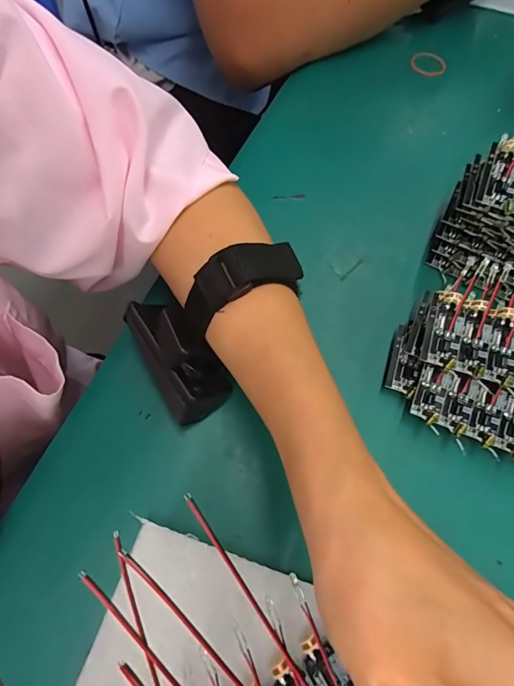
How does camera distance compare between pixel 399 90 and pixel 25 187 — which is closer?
pixel 25 187

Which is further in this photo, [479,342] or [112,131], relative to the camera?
[479,342]

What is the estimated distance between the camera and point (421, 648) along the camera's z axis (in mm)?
107

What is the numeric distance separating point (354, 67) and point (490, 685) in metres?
0.45

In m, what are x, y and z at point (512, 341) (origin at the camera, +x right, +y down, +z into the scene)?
(0.144, -0.001, 0.214)

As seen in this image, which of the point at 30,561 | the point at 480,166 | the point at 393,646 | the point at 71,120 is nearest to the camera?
the point at 393,646

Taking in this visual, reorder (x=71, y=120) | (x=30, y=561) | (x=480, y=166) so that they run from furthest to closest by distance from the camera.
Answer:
(x=480, y=166)
(x=30, y=561)
(x=71, y=120)

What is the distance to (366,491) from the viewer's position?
13.4 centimetres

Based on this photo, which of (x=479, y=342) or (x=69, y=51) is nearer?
(x=69, y=51)

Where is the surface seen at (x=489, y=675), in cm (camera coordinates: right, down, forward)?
(6.2, 8.8, 10.3)

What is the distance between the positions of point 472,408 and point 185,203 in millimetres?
192

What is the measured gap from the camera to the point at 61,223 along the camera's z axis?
0.599ft

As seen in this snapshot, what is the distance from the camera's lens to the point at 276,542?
200 millimetres

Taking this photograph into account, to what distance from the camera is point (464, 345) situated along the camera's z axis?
21.4 centimetres

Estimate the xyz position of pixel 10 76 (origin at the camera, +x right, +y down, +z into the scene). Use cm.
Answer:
(-9.8, -10.7, 15.2)

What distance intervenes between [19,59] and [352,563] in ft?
0.72

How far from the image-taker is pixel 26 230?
18.2 cm

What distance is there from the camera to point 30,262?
193 millimetres

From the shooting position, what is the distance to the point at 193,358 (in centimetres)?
19.2

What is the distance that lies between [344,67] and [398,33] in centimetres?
7.1

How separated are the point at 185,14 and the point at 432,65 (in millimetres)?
310

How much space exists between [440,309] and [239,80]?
301 mm

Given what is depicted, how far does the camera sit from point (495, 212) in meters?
0.21
